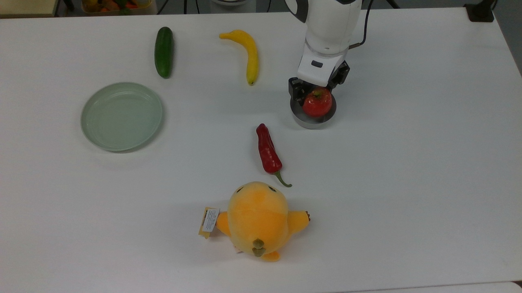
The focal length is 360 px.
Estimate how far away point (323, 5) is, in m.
0.599
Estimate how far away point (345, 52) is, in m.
0.706
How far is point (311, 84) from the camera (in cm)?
82.1
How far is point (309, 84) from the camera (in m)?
0.819
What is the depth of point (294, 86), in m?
0.805
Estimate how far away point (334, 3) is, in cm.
58.6
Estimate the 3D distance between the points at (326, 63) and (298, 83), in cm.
12.2
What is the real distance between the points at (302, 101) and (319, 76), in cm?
18.7
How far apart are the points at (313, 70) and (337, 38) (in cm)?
7.4
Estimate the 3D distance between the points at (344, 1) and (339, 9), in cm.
1.3
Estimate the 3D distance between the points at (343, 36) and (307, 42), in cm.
8.1
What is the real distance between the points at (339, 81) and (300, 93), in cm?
9.9
